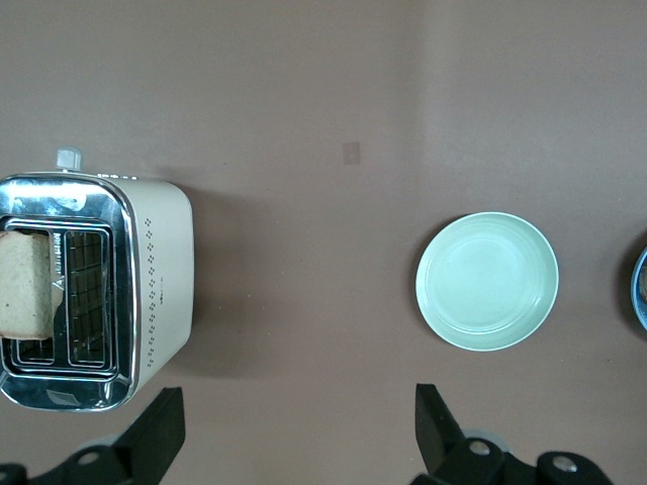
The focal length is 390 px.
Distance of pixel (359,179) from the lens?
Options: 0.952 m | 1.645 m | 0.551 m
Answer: 0.551 m
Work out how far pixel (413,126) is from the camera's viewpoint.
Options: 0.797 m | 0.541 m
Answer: 0.541 m
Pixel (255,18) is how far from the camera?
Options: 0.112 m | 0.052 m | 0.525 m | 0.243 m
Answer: 0.525 m
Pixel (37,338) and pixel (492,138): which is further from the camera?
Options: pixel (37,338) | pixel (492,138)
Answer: pixel (492,138)
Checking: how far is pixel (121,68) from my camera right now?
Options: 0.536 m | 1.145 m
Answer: 0.536 m
